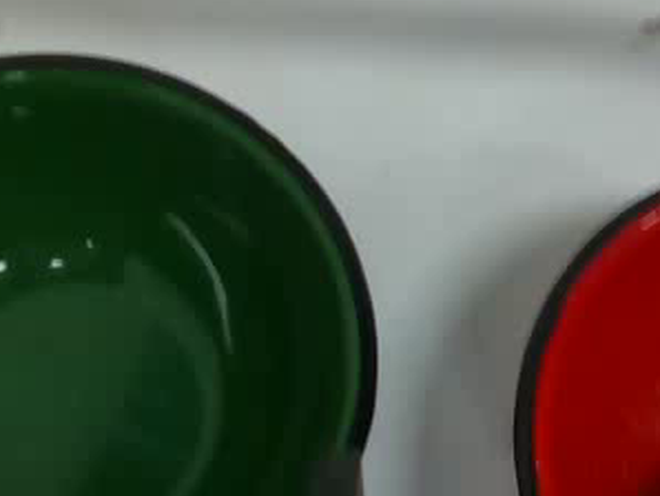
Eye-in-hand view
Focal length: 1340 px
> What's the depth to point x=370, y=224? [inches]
14.4 in.
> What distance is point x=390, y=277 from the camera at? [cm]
36.1 cm.
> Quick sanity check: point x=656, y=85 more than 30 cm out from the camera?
Yes.
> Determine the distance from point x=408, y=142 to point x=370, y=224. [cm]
2.7 cm.
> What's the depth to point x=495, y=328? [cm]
35.8 cm.
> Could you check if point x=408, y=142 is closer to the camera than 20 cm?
No.
